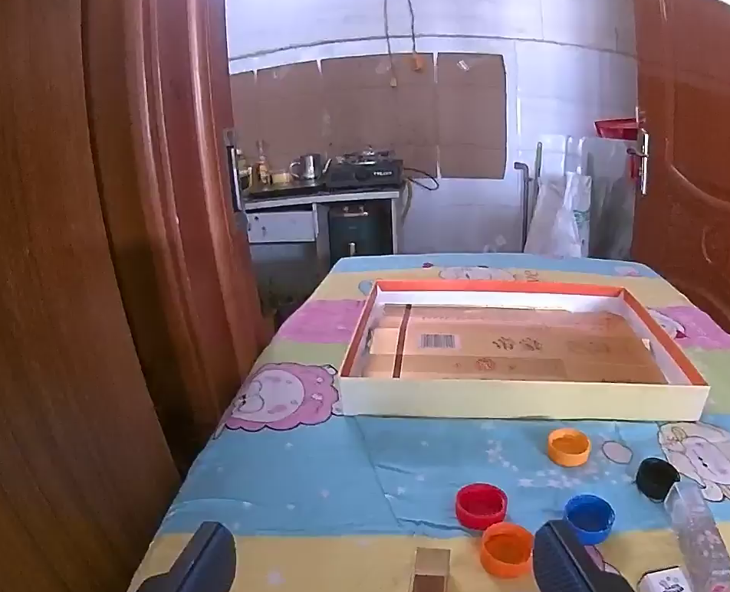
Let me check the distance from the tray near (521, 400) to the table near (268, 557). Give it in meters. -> 0.207 meters.
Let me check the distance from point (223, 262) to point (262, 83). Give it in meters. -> 2.182 meters.
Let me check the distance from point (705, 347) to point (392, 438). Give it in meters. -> 0.383 meters.
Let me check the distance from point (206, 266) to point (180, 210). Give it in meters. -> 0.061 meters.
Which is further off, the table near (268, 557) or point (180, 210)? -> Point (180, 210).
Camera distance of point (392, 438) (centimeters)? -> 31.9 centimeters.
